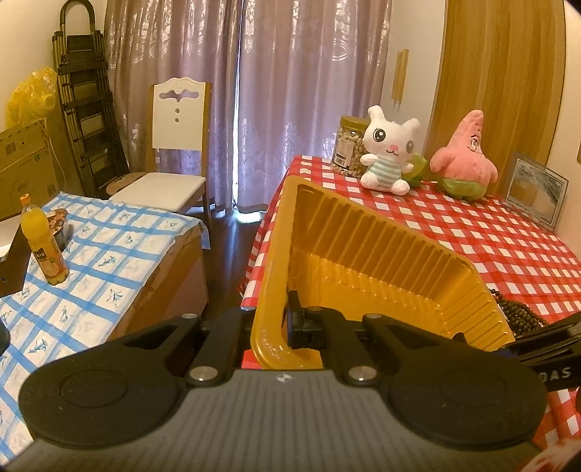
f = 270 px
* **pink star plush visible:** Yes
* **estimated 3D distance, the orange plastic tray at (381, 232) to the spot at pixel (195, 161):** 155 cm
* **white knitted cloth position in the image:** No white knitted cloth in view
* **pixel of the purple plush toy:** Not found
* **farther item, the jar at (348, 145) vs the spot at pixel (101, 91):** The spot at pixel (101, 91)
